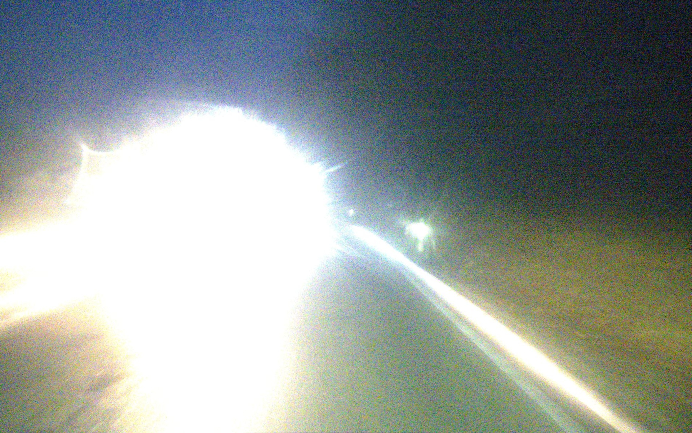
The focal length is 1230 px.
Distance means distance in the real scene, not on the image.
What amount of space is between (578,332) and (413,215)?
822 inches

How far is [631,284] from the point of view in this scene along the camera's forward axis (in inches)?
596

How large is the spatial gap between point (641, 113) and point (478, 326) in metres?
13.6

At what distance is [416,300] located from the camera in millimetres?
18515

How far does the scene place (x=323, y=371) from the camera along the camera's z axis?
11.0 metres

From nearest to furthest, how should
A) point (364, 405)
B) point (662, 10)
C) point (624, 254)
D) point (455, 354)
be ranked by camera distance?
point (364, 405) < point (455, 354) < point (624, 254) < point (662, 10)

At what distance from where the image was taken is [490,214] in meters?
35.3

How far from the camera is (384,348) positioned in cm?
1272

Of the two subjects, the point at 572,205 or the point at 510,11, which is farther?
the point at 510,11

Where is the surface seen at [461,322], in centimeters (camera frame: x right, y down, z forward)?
(149, 137, 1557)

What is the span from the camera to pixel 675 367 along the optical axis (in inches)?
404

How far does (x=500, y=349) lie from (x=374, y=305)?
5192 millimetres

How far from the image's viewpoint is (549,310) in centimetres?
1547

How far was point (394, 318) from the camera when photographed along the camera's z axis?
51.4 feet

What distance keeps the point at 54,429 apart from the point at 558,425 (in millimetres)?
3411

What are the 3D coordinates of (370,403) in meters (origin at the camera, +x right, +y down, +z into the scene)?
(0.20, 1.40, 9.13)

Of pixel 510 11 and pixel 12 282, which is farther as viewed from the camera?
pixel 510 11

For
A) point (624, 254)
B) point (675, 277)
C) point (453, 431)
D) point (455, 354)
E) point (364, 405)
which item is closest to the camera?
point (453, 431)

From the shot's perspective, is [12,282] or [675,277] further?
[12,282]

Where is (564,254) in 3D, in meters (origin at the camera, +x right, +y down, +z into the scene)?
(3.73, 0.71, 20.84)

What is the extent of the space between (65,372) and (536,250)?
1382cm

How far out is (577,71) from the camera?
32.7 metres

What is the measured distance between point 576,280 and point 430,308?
7.24 feet
